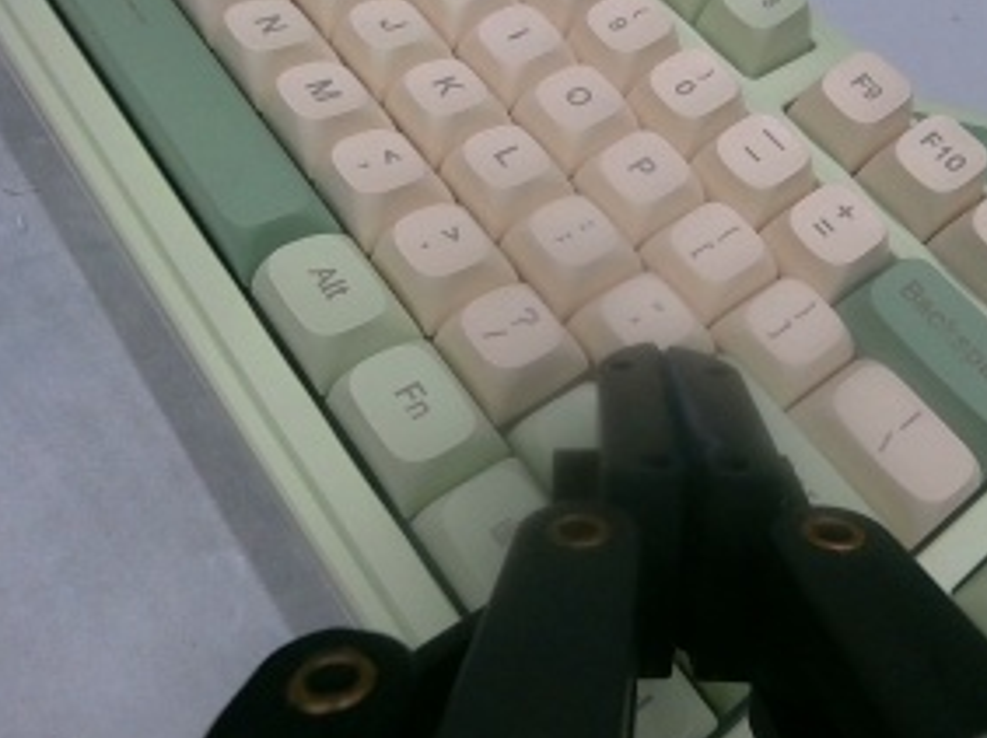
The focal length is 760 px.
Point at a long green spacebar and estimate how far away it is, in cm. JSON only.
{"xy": [239, 183], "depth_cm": 12.0}
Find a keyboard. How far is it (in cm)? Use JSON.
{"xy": [453, 180], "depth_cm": 12.9}
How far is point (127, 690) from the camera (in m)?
0.11
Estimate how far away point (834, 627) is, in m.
0.06
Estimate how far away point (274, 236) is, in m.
0.12
